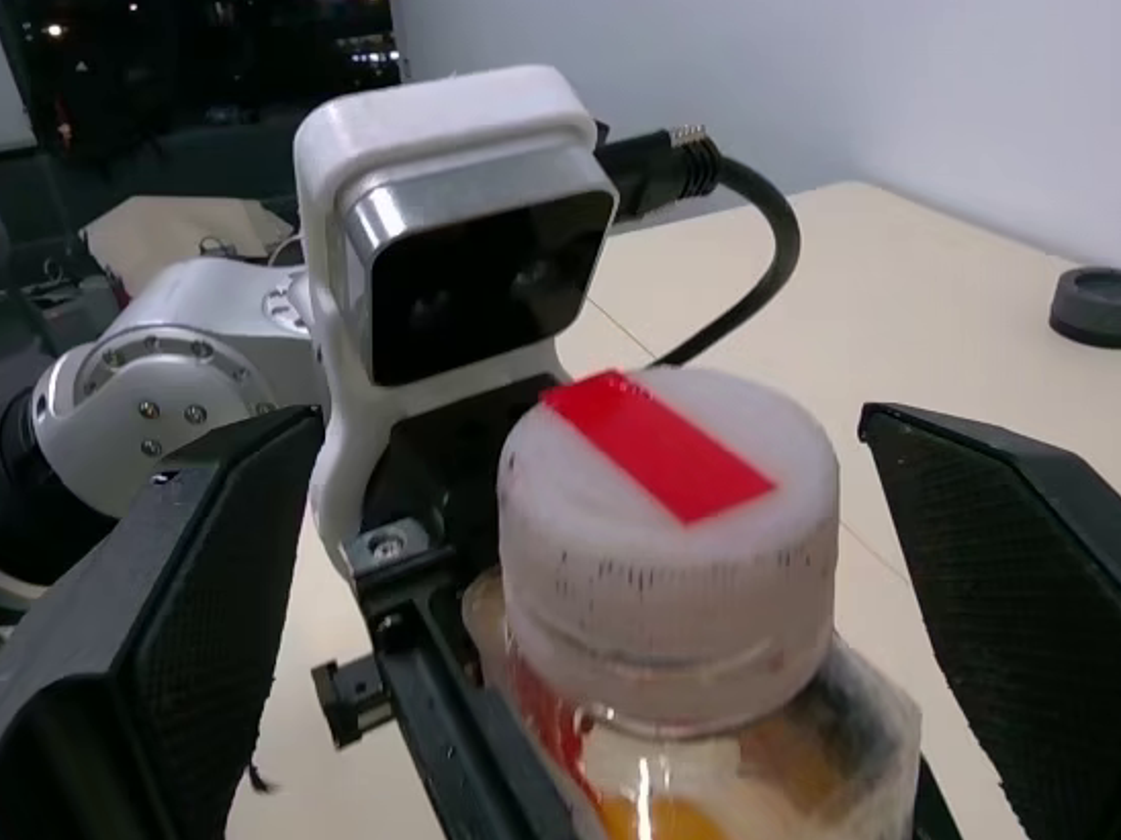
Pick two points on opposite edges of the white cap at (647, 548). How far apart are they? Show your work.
Real span ≈ 3.7 cm
Edges: (500, 548), (835, 548)
Span in pixels = 835 - 500 = 335 px
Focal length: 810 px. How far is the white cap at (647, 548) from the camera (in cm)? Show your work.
Distance = focal length × real span / span in pixels = 810 × 3.7 / 335 = 8.9 cm
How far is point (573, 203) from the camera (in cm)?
12.3
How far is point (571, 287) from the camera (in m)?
0.142
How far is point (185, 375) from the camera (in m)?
0.204
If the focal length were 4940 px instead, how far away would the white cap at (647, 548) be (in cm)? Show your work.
Distance = focal length × real span / span in pixels = 4940 × 3.7 / 335 = 54.6 cm
